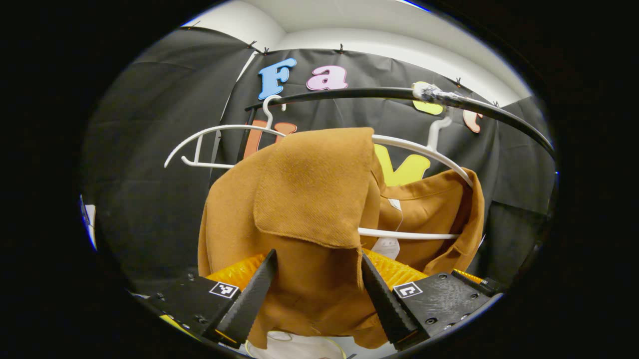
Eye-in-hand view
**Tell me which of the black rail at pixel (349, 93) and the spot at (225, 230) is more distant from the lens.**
black rail at pixel (349, 93)

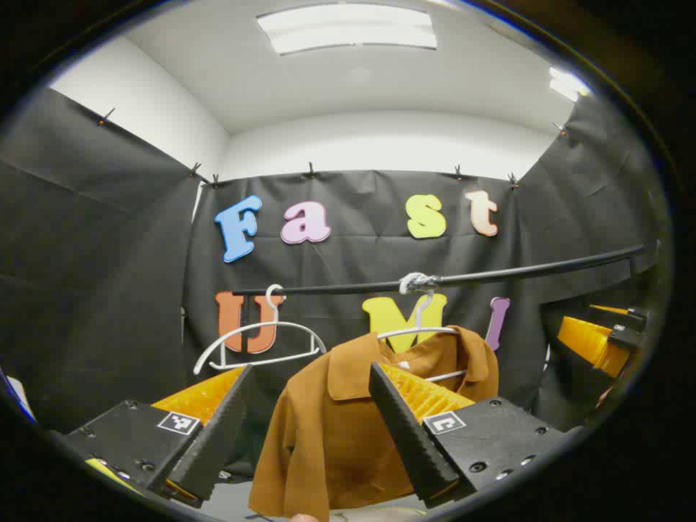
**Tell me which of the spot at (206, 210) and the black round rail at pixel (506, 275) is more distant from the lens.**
spot at (206, 210)

